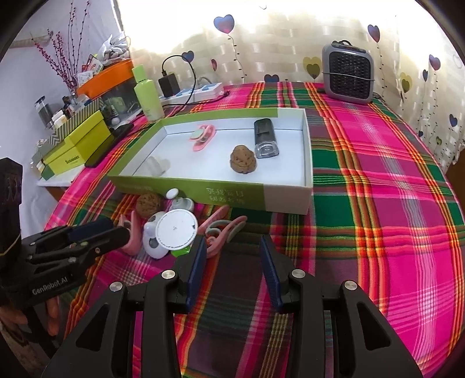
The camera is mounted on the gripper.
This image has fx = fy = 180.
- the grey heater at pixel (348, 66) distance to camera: 229 mm.
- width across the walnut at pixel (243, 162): 26 mm.
